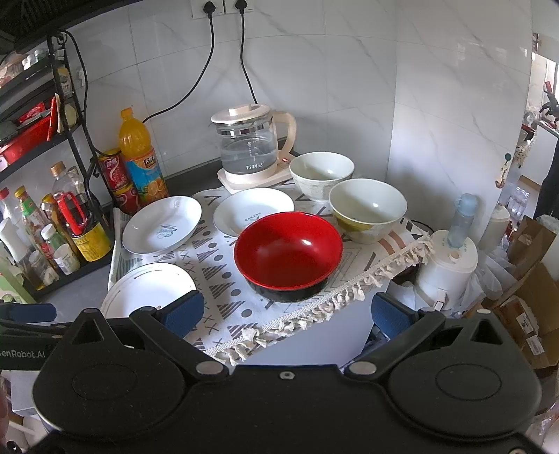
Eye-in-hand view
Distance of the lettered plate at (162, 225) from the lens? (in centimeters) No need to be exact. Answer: 59cm
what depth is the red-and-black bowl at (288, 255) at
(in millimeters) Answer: 463mm
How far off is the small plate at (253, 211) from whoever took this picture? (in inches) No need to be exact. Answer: 23in
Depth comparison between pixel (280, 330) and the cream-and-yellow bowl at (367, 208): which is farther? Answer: the cream-and-yellow bowl at (367, 208)
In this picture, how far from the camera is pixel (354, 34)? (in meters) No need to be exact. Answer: 0.72m
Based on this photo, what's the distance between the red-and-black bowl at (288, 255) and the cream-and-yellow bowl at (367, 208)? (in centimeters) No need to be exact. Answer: 22cm
